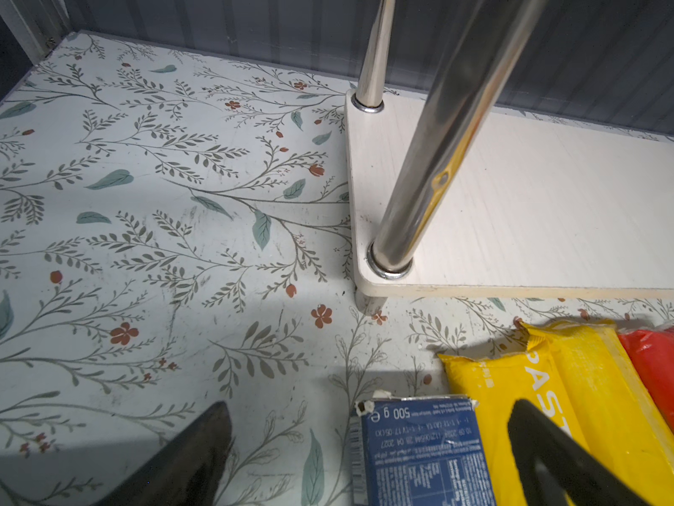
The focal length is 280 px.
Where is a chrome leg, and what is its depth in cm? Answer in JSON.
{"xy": [472, 76], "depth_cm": 8.6}
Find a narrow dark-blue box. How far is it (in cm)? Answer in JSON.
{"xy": [416, 442], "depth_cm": 15.7}
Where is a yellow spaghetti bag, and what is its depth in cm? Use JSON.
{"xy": [629, 437], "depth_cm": 18.9}
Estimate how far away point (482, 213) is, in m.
0.221
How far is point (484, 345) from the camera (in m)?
0.235
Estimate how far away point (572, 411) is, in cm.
19.5
